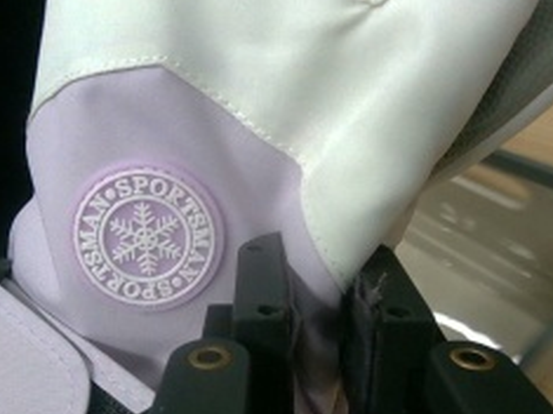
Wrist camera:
**Is the round snowflake badge more than 1 cm wide, edge to edge?**
Yes.

**Tell me how far into the scene the round snowflake badge sits, measured from the camera. In centimetres, please.**
9.5 cm.

